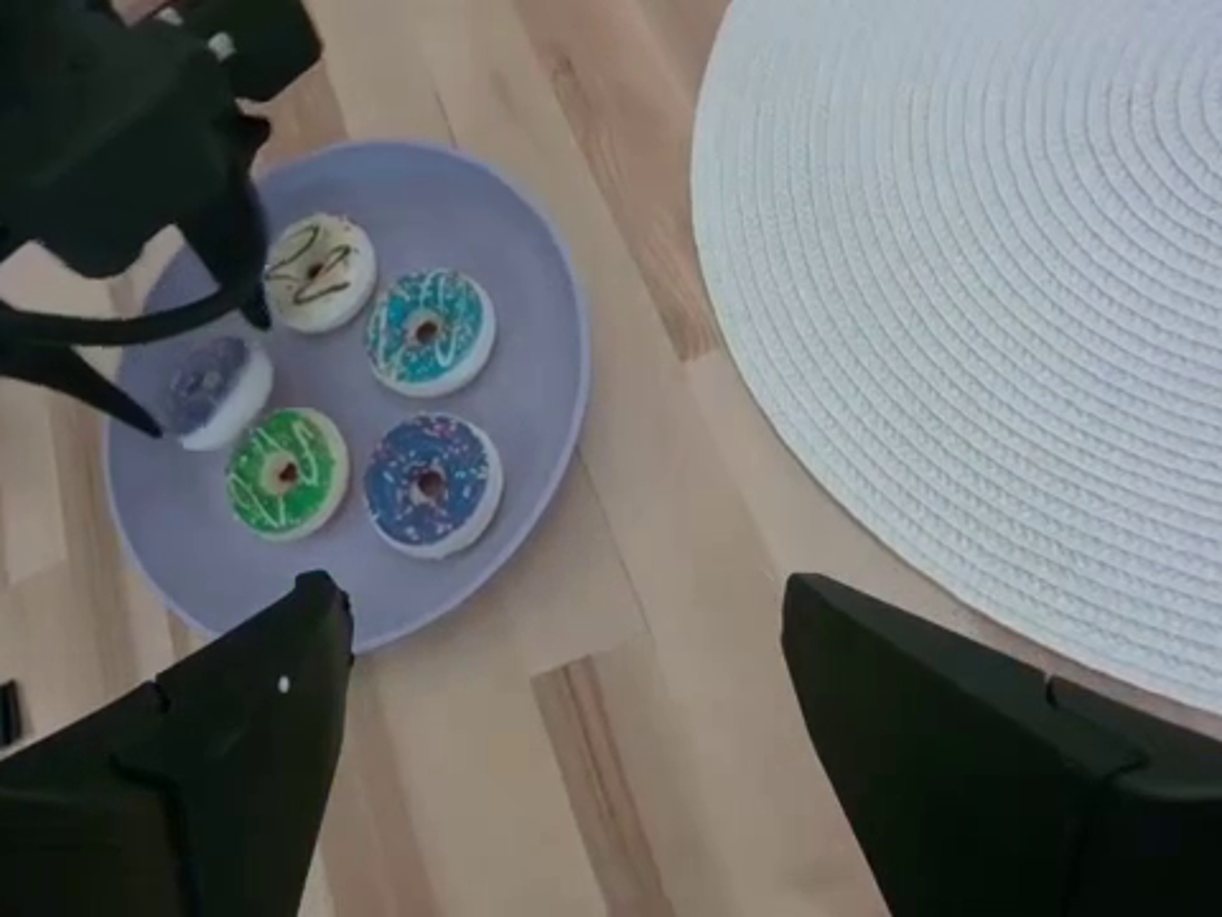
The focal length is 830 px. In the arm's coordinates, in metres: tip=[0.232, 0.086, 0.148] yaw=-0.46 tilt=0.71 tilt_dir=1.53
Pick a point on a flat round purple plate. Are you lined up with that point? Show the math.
Flat round purple plate: at (540, 281)
Spot straight below the gripper: (701, 657)
Gap right in the picture ≈ -0.046 m
Gap up in the picture ≈ 0.130 m
Picture right, in the arm's axes = (cos(yaw), sin(yaw)) = (cos(-0.46), sin(-0.46)) = (0.896, -0.444)
Picture up, in the arm's axes = (-sin(yaw), cos(yaw)) = (0.444, 0.896)
Move = gap right × picture right + gap up × picture up = -0.046 × (0.896, -0.444) + 0.130 × (0.444, 0.896) = (0.017, 0.137) m
Goal = tip + move = (0.232, 0.086) + (0.017, 0.137) = (0.249, 0.223) m
Distance to move = √(0.017² + 0.137²) = 0.138 m
Lined up (within 0.02 m)? 0.138 ≥ 0.02, so no
